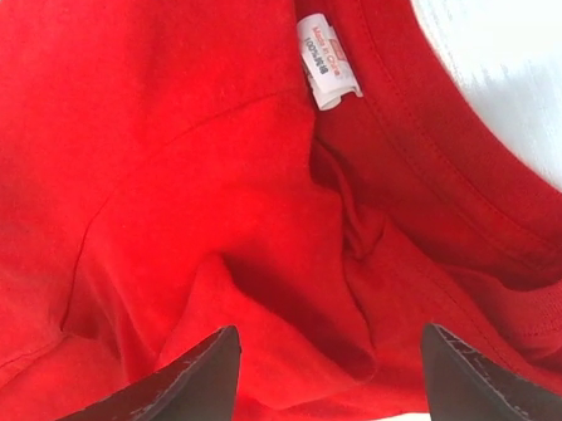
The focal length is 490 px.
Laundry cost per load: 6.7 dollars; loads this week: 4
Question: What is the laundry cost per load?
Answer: The laundry cost per load is 6.7 dollars.

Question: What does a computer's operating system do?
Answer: It manages the computer's hardware and lets other programs run.

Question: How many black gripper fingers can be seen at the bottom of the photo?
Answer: There are two black gripper fingers.

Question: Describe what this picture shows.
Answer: A crumpled red piece of fabric with a small tag lies on a white surface, with dark gripper tips at the lower edge.

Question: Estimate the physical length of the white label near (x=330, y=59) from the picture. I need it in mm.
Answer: Approx. 26 mm

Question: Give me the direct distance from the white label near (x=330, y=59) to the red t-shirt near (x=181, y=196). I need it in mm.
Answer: Approx. 84 mm

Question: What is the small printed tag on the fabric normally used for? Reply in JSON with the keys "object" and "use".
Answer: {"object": "small printed tag", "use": "giving information about the item, such as its material and where it was made"}

